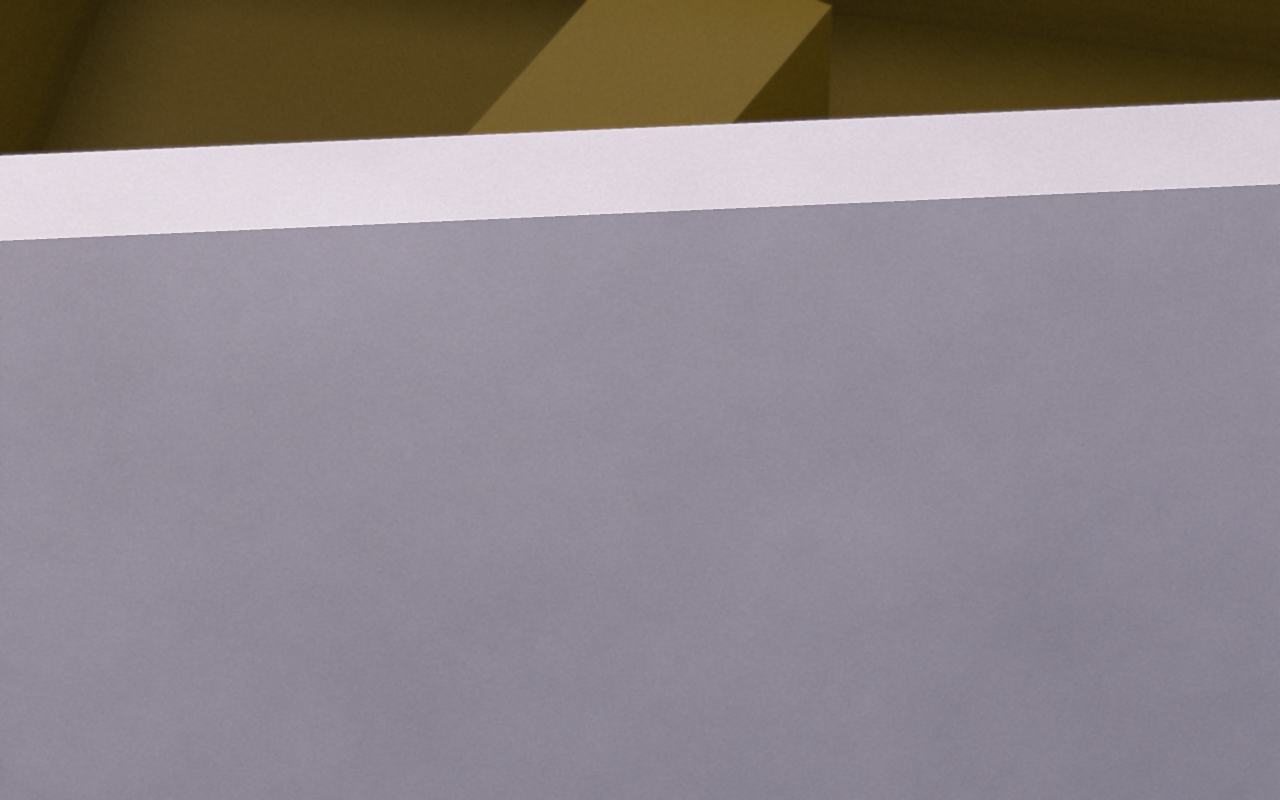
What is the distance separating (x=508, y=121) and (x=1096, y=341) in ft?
2.462

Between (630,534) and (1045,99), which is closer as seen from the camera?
(630,534)

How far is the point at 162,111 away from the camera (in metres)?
1.749

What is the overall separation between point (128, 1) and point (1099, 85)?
296mm

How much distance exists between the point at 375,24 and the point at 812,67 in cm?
15.7

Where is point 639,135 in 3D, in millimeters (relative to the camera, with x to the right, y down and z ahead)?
(0, -41, 902)

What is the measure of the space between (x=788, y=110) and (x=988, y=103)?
8.8cm

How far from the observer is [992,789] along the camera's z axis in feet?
3.211

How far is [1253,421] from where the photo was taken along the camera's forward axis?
3.040 feet

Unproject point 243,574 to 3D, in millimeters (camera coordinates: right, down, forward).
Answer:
(-63, 28, 934)

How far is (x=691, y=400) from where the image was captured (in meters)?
0.915

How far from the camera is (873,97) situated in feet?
5.752

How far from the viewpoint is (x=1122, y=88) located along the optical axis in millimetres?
1756

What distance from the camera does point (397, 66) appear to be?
5.788ft

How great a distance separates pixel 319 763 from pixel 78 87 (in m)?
0.816

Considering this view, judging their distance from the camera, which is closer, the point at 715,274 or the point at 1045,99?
the point at 715,274

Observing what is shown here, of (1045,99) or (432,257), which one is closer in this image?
(432,257)

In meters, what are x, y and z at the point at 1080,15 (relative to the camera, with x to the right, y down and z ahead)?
(0.132, -0.115, 1.765)

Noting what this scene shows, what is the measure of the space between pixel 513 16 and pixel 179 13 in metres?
0.101

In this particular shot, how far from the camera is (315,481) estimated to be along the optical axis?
3.024ft

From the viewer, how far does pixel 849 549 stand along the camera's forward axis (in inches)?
36.98
